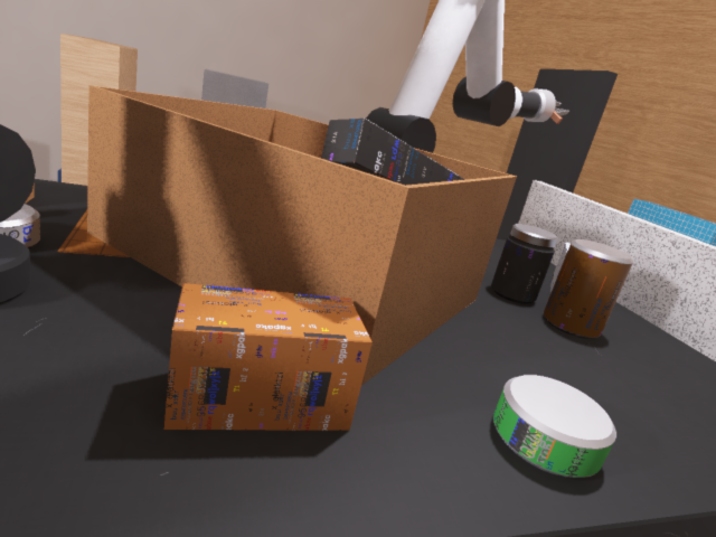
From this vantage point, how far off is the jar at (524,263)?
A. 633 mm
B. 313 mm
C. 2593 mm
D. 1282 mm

A

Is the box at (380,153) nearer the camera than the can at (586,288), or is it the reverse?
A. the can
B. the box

B

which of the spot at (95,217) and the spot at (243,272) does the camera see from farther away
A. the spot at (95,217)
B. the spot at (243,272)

A

